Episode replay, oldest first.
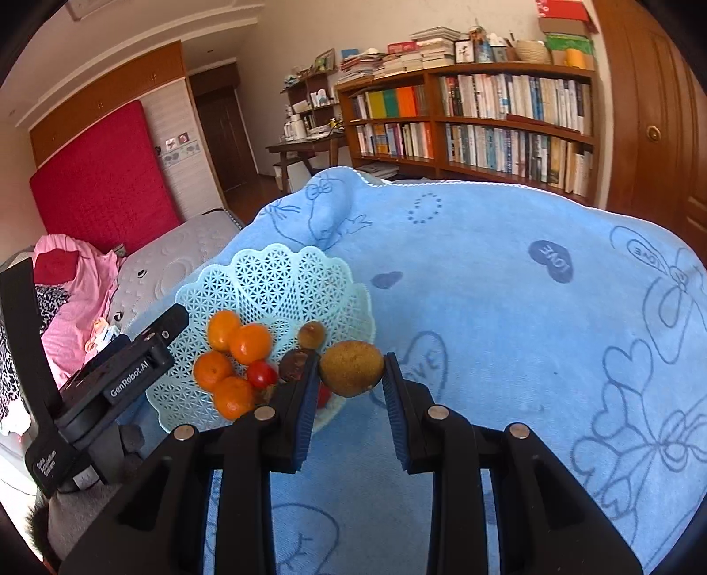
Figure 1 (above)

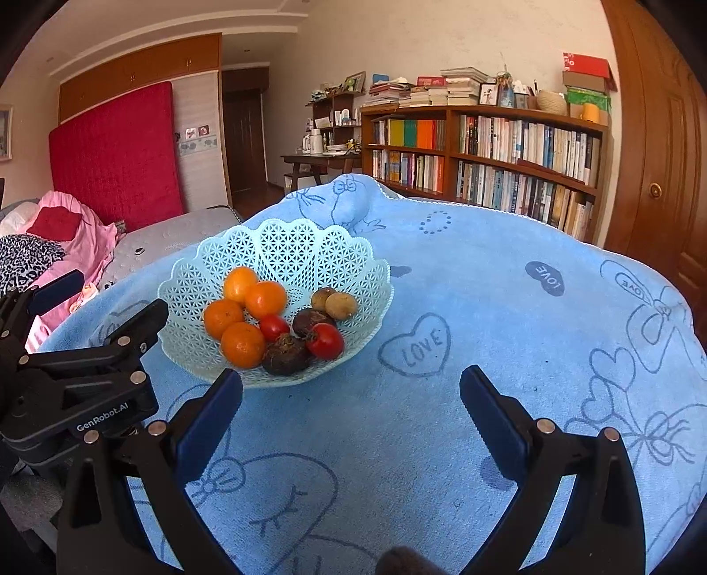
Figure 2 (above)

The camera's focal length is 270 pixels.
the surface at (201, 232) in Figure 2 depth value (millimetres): 1583
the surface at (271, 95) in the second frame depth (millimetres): 3846
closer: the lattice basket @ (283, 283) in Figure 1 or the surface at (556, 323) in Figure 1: surface at (556, 323) in Figure 1
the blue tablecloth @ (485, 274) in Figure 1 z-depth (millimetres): 280
